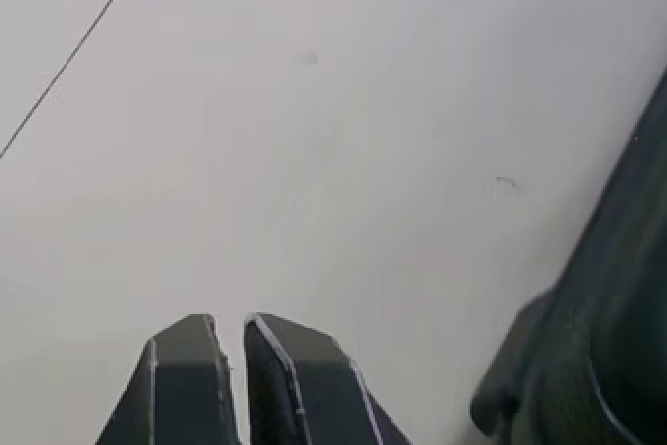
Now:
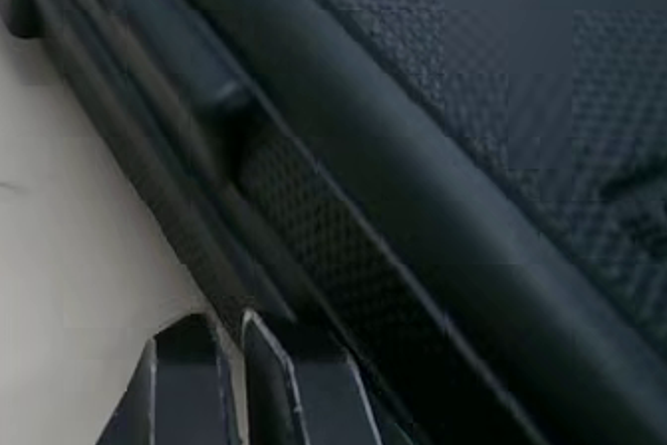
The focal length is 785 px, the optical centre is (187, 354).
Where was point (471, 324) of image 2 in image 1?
moved
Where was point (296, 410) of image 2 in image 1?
on the gripper
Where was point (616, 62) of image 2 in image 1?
out of view
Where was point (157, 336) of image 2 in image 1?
on the gripper
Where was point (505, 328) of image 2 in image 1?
moved
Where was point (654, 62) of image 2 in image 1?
out of view
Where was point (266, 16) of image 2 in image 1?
out of view
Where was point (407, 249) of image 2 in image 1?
moved
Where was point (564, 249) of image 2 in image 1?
out of view
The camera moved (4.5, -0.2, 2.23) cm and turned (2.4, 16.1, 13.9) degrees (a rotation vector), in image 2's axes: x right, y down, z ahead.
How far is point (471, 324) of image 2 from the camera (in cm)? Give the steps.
Same point in image 1: it moved, so can't triangulate
Depth ≈ 7.0 cm
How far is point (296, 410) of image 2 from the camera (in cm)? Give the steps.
Same point in image 1: it moves with the camera, so can't triangulate
Depth ≈ 6.9 cm
